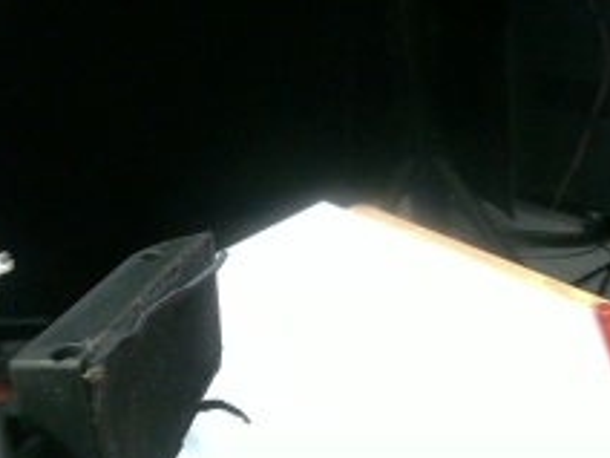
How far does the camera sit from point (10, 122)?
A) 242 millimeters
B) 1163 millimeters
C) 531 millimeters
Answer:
B) 1163 millimeters
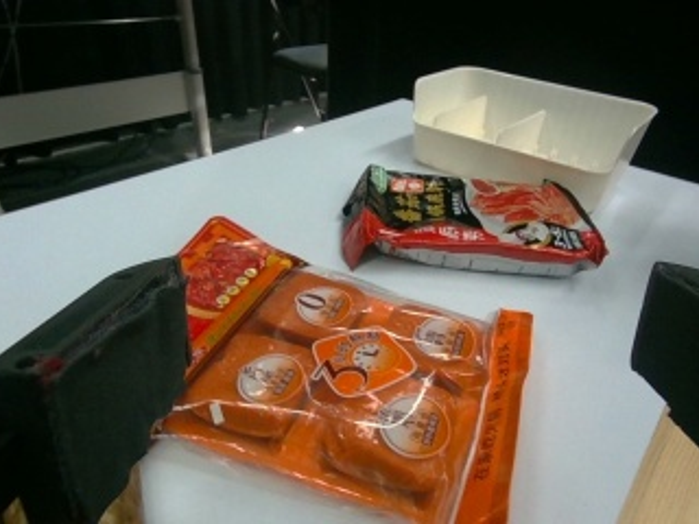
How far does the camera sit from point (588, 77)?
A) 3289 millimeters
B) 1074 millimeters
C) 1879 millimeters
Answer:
B) 1074 millimeters
